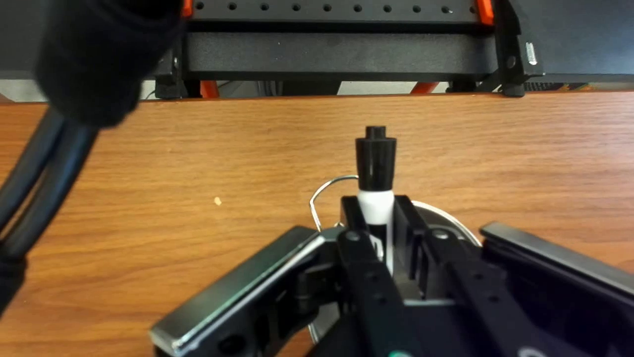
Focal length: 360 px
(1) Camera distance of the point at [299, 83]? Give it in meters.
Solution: 0.301
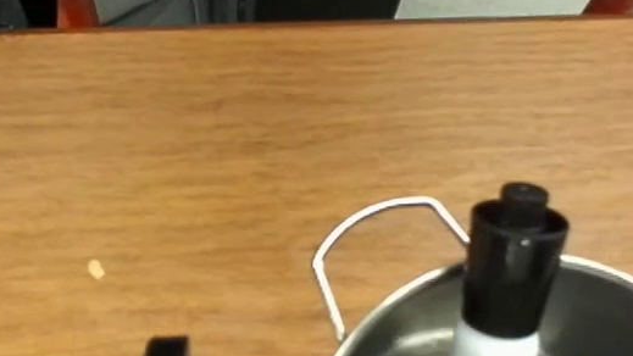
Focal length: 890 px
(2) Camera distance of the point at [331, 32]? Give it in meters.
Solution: 0.270
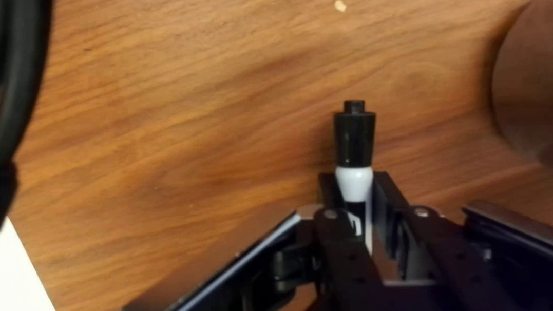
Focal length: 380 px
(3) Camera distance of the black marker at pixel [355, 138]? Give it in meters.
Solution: 0.151
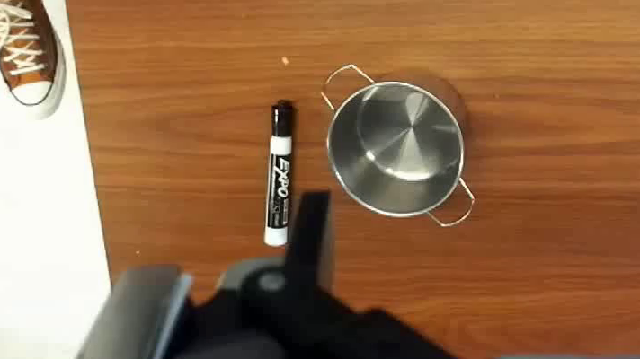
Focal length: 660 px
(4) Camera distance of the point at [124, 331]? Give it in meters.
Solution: 0.102
